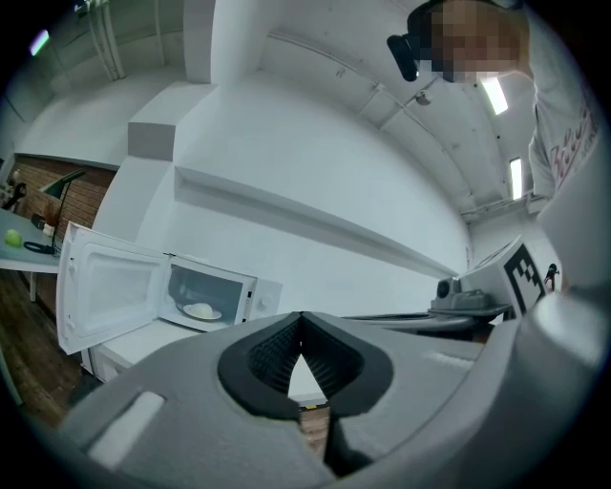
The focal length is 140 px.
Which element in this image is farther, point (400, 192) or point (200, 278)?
point (400, 192)

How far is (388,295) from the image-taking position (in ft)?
3.966

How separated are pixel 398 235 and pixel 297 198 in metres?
0.988

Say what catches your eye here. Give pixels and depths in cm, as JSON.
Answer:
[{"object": "plate", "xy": [215, 316], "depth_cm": 46.5}]

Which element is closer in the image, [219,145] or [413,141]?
[219,145]

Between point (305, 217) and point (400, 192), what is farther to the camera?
point (400, 192)

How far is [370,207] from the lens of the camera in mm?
1097

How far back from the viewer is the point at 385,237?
1.121 meters

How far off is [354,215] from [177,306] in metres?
1.137

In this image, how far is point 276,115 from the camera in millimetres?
939

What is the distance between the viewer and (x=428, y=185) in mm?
1817

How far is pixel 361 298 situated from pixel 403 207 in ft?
3.385

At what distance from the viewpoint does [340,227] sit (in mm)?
1102

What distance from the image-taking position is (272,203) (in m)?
0.937

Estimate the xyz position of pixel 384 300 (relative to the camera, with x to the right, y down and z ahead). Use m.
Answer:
(0.746, 0.539, 1.179)

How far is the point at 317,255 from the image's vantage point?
1.012 metres

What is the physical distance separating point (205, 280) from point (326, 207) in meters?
0.785

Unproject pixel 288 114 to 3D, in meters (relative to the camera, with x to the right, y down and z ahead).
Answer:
(-0.126, -1.102, 0.992)
